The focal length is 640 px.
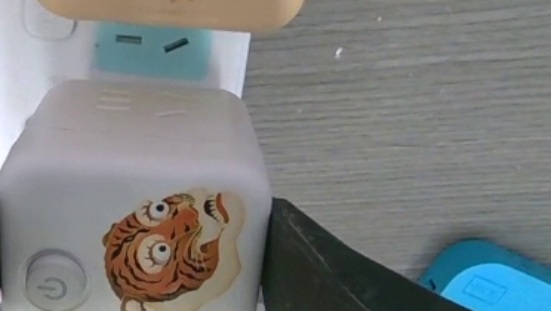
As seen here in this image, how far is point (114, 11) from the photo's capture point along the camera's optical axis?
124 mm

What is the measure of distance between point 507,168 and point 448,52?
52mm

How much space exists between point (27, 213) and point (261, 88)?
11.9 cm

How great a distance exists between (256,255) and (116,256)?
0.030 meters

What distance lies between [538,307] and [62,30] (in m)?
0.201

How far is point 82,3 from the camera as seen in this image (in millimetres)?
123

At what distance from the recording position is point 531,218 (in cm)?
26.6

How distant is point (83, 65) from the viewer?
182 millimetres

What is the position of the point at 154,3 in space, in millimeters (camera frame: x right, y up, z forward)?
(-24, 30, 125)

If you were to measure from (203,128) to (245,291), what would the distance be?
0.121 ft

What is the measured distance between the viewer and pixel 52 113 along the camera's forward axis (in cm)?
14.0

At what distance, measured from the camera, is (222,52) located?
0.612 feet

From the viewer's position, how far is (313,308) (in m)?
0.107

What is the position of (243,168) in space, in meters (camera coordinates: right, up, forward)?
(-0.007, -0.003, 0.134)

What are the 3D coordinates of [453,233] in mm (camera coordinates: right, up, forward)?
(66, -30, 265)

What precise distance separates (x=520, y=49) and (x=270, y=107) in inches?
3.37

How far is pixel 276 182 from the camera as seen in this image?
0.247m

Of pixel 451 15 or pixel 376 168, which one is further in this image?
pixel 376 168

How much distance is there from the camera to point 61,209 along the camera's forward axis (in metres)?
0.127
